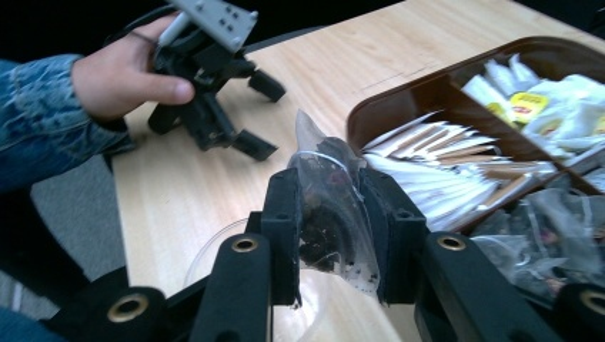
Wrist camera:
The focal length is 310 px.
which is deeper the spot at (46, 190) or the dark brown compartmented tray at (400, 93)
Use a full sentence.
Of the spot at (46, 190) and the dark brown compartmented tray at (400, 93), the more remote from the camera is the spot at (46, 190).
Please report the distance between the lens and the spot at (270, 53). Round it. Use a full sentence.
The camera sees the spot at (270, 53) at a depth of 43 cm.
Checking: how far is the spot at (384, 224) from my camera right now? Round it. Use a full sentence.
The distance from the camera to the spot at (384, 224) is 8 cm.
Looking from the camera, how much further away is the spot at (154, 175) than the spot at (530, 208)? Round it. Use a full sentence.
The additional distance from the camera to the spot at (154, 175), beyond the spot at (530, 208), is 11 cm.
